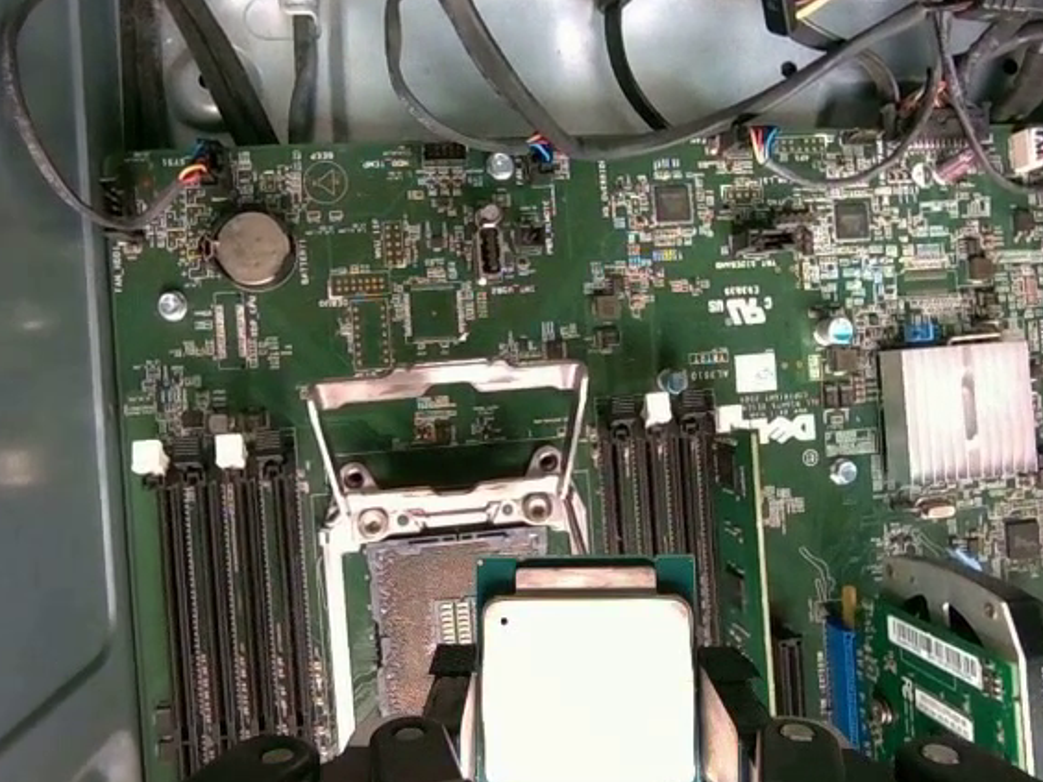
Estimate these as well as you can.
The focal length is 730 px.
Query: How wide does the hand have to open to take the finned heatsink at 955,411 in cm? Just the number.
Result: 4.7
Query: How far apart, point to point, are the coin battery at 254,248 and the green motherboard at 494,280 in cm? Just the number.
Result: 6.7
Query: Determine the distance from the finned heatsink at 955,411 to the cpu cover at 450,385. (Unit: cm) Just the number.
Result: 15.3
